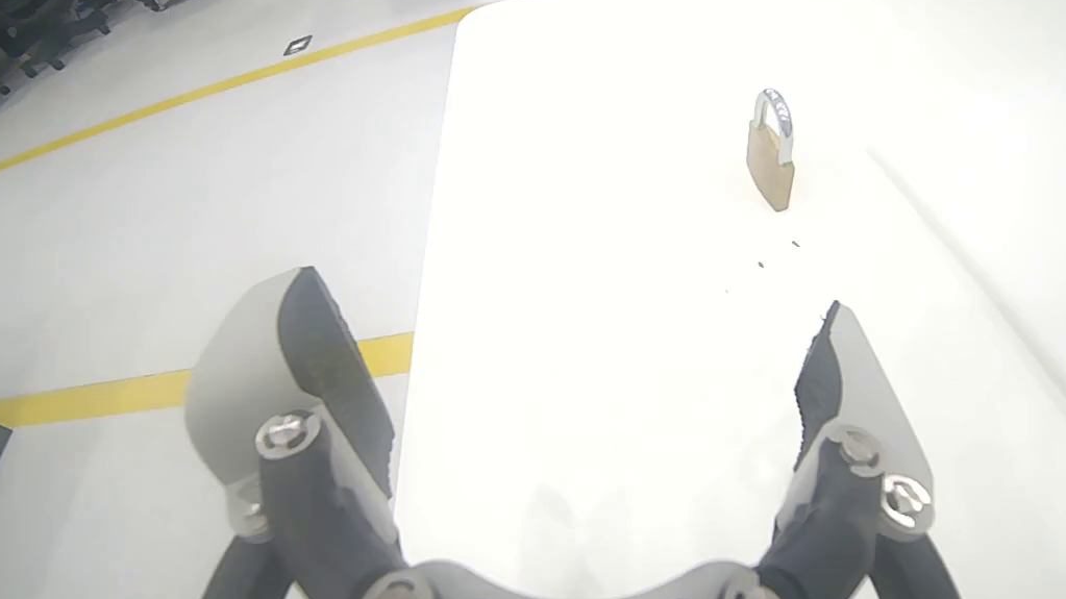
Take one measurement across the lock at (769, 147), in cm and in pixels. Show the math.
Real size: about 6.7 cm
Endpoints: (768, 87), (771, 207)
Apparent size = sqrt((771 - 768)^2 + (207 - 87)^2) = 120 px
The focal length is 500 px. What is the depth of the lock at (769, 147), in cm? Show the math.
Depth = focal length * real size / apparent size = 500 * 6.7 / 120 = 27.9 cm
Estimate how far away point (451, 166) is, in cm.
35.4
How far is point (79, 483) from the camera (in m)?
1.15
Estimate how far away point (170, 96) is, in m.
2.15
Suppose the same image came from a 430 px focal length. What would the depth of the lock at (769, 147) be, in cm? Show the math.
Depth = focal length * real size / apparent size = 430 * 6.7 / 120 = 24.0 cm
